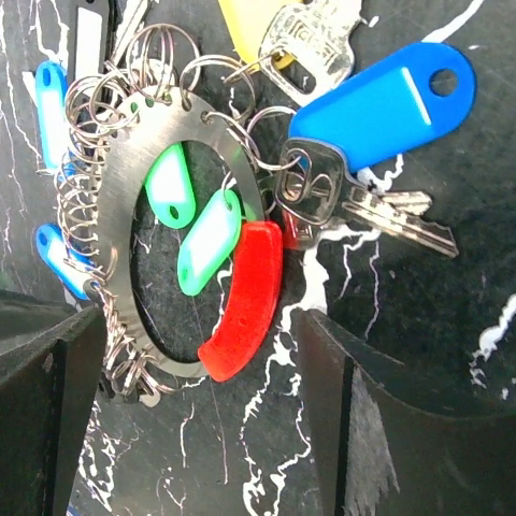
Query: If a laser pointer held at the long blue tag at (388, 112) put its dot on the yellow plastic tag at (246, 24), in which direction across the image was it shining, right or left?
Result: left
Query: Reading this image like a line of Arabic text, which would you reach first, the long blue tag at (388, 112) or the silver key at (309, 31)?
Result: the long blue tag
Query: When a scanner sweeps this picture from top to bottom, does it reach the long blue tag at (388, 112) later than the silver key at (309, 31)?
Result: yes
